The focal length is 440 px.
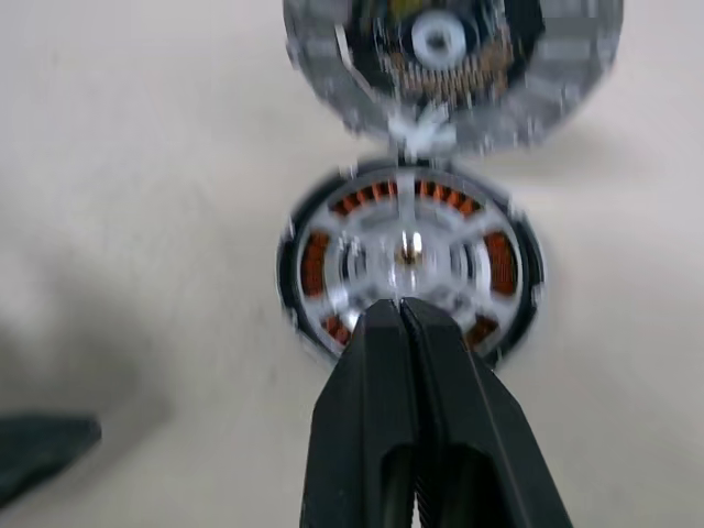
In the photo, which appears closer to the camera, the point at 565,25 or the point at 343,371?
the point at 343,371

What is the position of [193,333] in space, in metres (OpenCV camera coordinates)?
(-0.063, 0.028, 0.175)

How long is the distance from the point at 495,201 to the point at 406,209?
0.034m

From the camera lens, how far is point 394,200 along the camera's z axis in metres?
0.170

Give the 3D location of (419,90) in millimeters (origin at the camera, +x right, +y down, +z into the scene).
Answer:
(24, -59, 148)

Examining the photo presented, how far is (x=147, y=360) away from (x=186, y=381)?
19 mm

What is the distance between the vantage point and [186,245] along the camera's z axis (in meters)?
0.193

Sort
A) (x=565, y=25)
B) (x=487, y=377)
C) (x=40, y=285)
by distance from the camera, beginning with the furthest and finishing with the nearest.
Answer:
(x=40, y=285), (x=565, y=25), (x=487, y=377)

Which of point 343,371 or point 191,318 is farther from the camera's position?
point 191,318

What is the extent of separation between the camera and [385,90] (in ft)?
0.494

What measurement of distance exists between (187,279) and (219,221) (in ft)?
0.099

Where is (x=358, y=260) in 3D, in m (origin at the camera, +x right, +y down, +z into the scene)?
(0.004, -0.002, 0.160)

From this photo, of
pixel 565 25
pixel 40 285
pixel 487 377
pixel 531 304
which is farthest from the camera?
pixel 40 285

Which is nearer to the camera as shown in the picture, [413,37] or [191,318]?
[413,37]

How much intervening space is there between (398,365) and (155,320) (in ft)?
0.460

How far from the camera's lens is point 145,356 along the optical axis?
0.172m

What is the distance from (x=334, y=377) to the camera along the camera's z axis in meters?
0.071

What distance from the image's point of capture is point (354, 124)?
164 millimetres

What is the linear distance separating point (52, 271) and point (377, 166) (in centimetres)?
14.9

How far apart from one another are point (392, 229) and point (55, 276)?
0.148m

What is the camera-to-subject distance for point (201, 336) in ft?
0.573

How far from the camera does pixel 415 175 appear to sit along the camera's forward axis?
0.567ft

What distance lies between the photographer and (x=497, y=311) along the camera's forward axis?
5.89 inches
